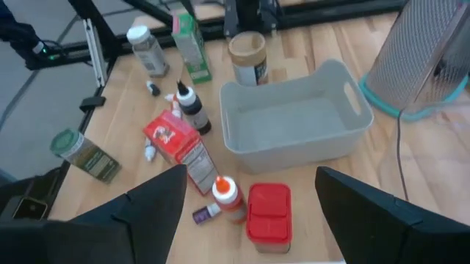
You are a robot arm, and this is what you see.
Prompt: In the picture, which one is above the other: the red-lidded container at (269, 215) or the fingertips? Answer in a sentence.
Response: In the picture, the fingertips are above the red-lidded container at (269, 215).

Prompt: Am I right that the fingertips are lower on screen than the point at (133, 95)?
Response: Yes.

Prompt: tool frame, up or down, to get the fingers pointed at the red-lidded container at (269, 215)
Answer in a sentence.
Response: Shift down.

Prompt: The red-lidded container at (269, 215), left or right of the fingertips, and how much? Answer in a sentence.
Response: That's 29 millimetres to the right.

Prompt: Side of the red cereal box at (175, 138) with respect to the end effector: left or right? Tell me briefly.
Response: Should be left.

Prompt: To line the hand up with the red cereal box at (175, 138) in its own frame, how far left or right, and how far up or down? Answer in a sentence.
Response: It's 80 millimetres to the left and 51 millimetres down in the gripper's frame.

